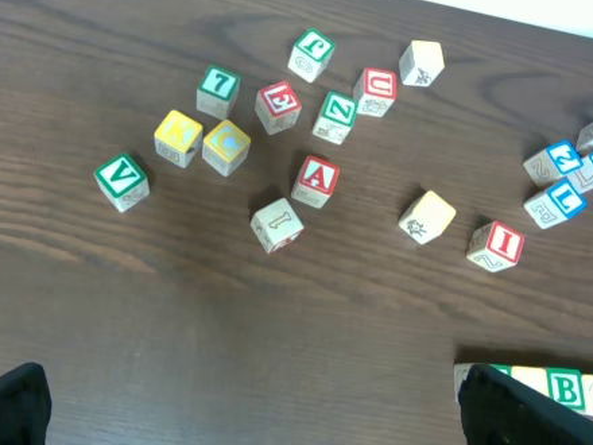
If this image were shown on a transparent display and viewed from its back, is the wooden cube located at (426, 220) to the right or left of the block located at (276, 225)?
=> left
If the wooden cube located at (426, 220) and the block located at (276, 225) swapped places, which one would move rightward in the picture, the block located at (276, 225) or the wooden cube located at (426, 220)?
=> the block
